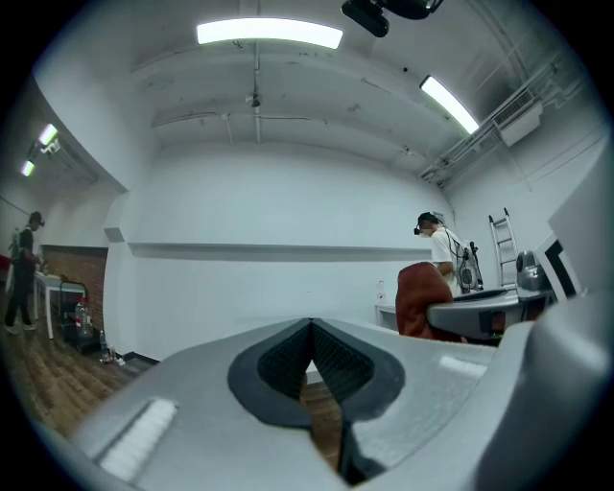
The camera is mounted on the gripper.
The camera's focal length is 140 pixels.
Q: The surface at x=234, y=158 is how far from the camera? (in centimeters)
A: Roughly 156.0 cm
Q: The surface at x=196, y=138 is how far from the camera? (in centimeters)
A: Roughly 147.7 cm
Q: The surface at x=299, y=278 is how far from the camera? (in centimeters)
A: Roughly 149.3 cm
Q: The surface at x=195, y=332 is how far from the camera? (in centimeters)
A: Roughly 110.7 cm
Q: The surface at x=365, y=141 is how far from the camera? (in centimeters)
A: Roughly 178.0 cm
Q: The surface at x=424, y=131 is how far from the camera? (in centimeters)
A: Roughly 156.8 cm
